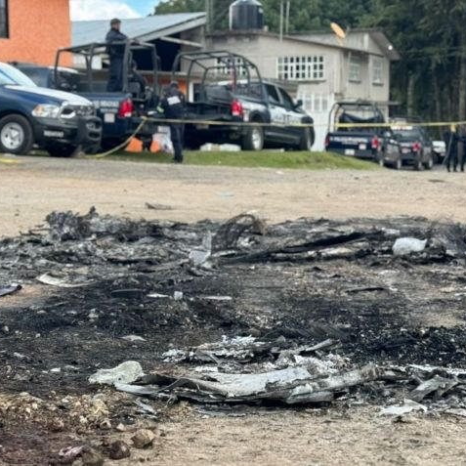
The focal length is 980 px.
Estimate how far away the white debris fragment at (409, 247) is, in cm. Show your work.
Edges: (391, 247), (427, 243)
True size ≈ 30.6 cm
Size in the image = √((427 - 391)² + (247 - 243)²) = 36 px
Distance = focal length · true size / size in the image = 980 · 30.6 / 36 = 833.0 cm
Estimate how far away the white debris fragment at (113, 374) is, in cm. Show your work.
Edges: (89, 382), (142, 366)
True size ≈ 25.7 cm
Size in the image = √((142 - 89)² + (382 - 366)²) = 55 px
Distance = focal length · true size / size in the image = 980 · 25.7 / 55 = 457.9 cm
